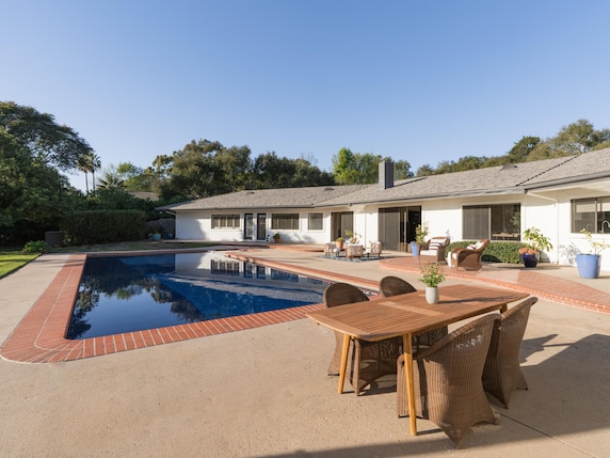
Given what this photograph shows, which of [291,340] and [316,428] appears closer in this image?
[316,428]

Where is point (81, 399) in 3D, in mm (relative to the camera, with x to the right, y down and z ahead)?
(-2112, 1612, 3029)

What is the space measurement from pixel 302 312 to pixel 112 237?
2260 centimetres

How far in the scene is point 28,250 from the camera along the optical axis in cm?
1669

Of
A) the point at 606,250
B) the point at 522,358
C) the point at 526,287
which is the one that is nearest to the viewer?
the point at 522,358

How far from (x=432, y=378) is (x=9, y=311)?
7.44 meters

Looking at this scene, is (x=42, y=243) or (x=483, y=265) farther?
(x=42, y=243)

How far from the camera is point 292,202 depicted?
23.2 m

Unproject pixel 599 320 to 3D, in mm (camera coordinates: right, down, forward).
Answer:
(4876, 1517, 5395)

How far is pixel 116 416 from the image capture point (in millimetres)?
2765

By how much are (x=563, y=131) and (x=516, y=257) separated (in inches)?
1307

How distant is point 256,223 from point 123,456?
22836 millimetres

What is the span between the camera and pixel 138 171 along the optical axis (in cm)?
6639

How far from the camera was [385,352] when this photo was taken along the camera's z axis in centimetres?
337

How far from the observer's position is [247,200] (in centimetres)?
2570

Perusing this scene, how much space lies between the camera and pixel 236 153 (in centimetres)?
3789

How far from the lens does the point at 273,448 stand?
93.3 inches

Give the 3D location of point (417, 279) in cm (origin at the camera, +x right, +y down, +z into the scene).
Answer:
(326, 146, 942)

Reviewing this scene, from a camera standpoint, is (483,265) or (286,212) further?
(286,212)

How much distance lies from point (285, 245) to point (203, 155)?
2070cm

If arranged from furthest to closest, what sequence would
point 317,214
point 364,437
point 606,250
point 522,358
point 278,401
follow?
1. point 317,214
2. point 606,250
3. point 522,358
4. point 278,401
5. point 364,437

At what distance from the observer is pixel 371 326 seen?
261 centimetres

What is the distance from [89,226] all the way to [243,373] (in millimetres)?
23575
